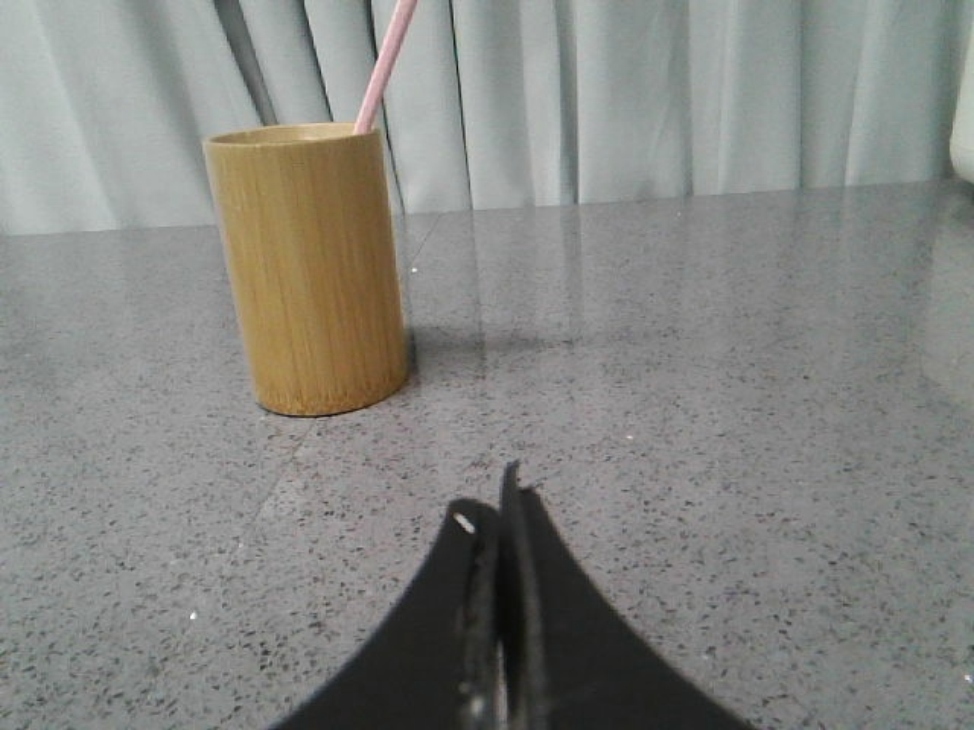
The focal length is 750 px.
**Question:** What is the length of the cylinder at (311, 271) at its widest or tallest, whichever is longer, in millimeters?
**Answer:** ~149 mm

**Question:** would the cylinder at (311, 271) be more than 150 mm across
Reply YES or NO.
**Answer:** NO

**Question:** Tell me the distance between the camera and the cylinder at (311, 271). In millimeters, please.
**Answer:** ~339 mm

